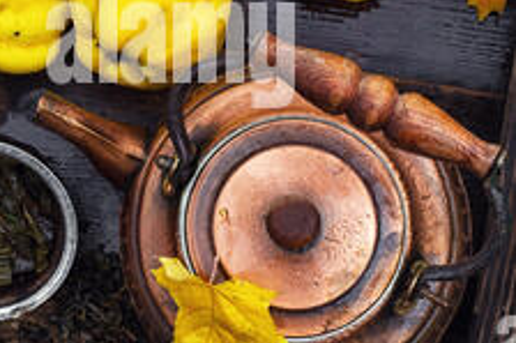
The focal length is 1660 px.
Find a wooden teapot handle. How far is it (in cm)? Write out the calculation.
Position in the image: (378, 104)
Edges: (259, 44), (494, 162)
Size in the image = √((494 - 259)² + (162 - 44)²) = 263 px
Real size ≈ 11.9 cm
Distance from the camera = focal length · real size / size in the image = 1660 · 11.9 / 263 = 75.1 cm
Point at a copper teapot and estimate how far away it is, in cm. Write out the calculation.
Position in the image: (300, 210)
Edges: (38, 104), (466, 275)
Size in the image = √((466 - 38)² + (275 - 104)²) = 461 px
Real size ≈ 21.9 cm
Distance from the camera = focal length · real size / size in the image = 1660 · 21.9 / 461 = 78.9 cm
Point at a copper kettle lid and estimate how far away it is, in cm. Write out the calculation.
Position in the image: (300, 219)
Edges: (206, 155), (395, 284)
Size in the image = √((395 - 206)² + (284 - 155)²) = 229 px
Real size ≈ 10.7 cm
Distance from the camera = focal length · real size / size in the image = 1660 · 10.7 / 229 = 77.6 cm
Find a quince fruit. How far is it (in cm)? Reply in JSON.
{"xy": [148, 10], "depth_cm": 81.7}
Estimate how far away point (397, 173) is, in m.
0.799
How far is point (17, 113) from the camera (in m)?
0.872
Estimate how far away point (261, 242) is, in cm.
77.2
